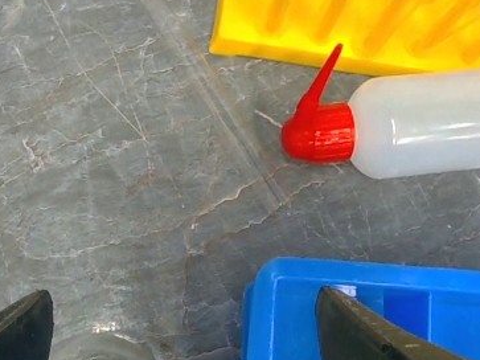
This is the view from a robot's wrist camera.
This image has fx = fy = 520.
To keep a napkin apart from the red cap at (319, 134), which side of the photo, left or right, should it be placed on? left
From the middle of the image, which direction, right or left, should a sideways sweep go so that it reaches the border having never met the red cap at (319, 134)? left
